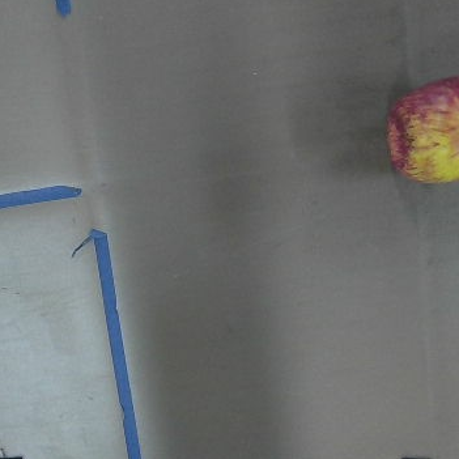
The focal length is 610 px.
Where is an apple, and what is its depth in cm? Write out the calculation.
Pixel: (449, 128)
Opposite edges: (443, 79), (457, 179)
Size in the image = sqrt((457 - 443)^2 + (179 - 79)^2) = 101 px
True size ≈ 6.4 cm
Distance = focal length * true size / size in the image = 610 * 6.4 / 101 = 38.7 cm
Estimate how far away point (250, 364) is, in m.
0.471
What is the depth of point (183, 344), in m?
0.466
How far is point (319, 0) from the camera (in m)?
0.422
